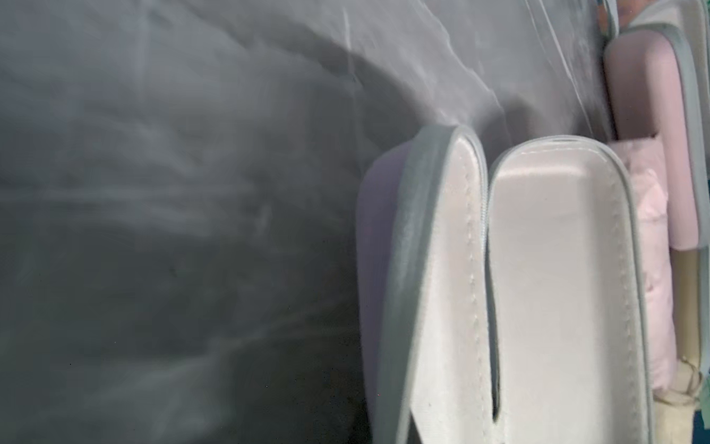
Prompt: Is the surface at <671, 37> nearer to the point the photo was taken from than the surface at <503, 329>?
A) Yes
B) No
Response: B) No

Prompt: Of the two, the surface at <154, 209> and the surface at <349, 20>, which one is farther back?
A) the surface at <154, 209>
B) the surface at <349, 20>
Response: B) the surface at <349, 20>

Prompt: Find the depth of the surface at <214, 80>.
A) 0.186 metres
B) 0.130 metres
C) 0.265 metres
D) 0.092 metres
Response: D) 0.092 metres

